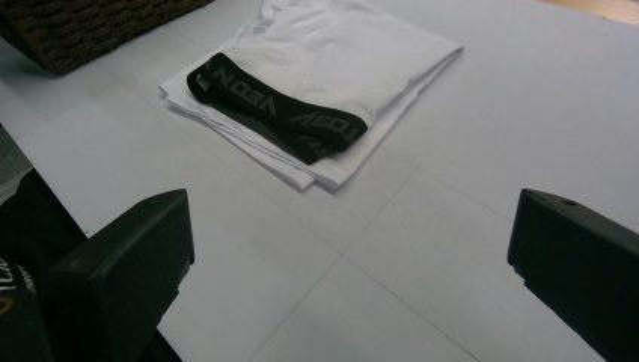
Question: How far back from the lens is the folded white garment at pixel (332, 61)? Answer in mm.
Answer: That's 323 mm.

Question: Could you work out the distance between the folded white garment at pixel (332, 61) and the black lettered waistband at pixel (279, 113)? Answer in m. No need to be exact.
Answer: 0.09 m

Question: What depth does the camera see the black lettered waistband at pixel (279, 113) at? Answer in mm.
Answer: I'd say 278 mm.

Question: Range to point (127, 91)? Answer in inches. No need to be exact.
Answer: About 13 in.

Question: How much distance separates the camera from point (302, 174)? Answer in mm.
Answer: Somewhere near 249 mm.

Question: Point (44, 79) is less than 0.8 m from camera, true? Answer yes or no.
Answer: Yes.

